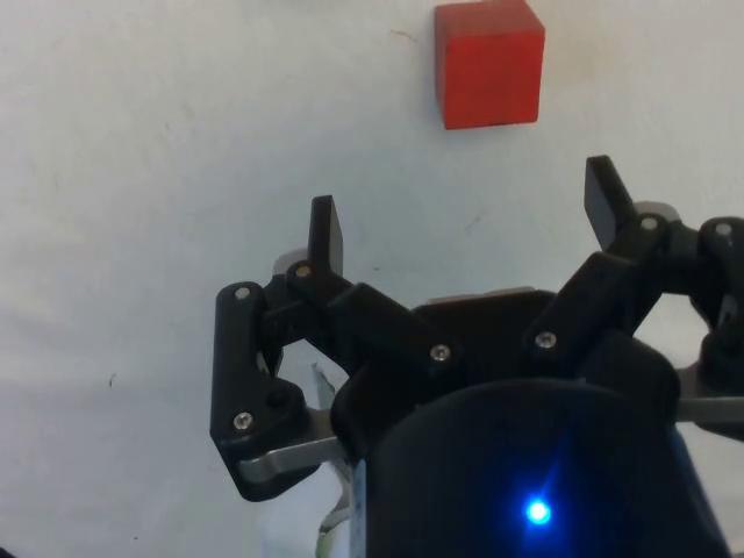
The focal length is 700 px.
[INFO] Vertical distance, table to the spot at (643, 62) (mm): 0
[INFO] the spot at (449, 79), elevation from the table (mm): 51
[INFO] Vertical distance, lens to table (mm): 394
